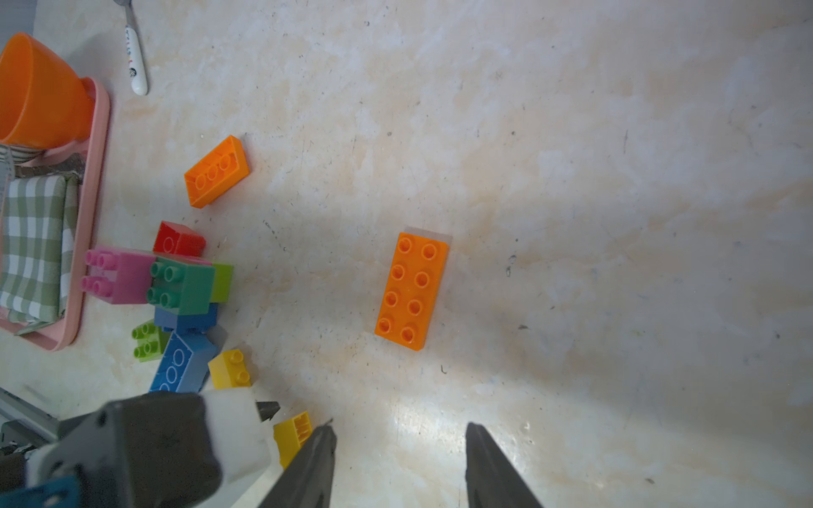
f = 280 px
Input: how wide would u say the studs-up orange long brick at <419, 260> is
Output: 0.032 m, roughly.
